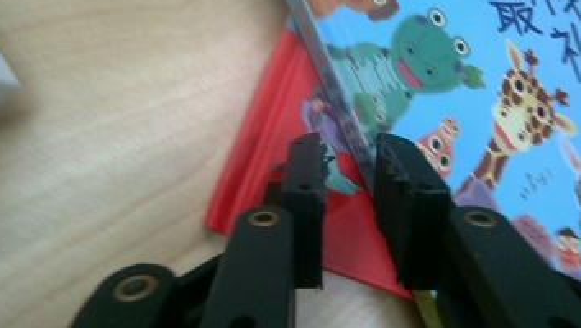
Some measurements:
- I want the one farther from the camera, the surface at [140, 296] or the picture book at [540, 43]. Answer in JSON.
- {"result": "picture book at [540, 43]"}
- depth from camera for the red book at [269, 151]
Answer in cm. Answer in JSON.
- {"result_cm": 11.0}
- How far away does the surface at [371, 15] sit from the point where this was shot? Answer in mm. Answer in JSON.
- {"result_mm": 121}
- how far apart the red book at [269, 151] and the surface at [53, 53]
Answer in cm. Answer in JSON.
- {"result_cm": 6.9}
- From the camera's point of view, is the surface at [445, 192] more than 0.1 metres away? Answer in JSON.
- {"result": false}
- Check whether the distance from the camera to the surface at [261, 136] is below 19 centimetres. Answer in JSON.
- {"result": true}
